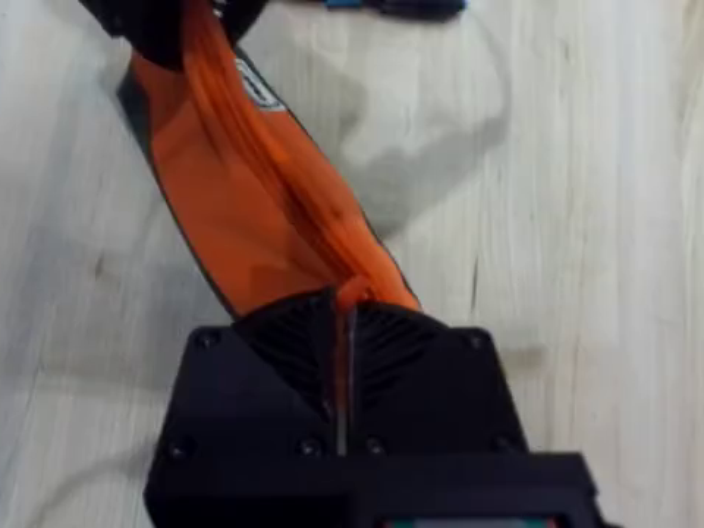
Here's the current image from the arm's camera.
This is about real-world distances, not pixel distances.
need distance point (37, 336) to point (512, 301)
26.5 centimeters.
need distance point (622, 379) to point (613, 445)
3.9 centimeters.
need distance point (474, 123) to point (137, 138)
20.5 centimeters.
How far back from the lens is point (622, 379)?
32.7 centimeters.
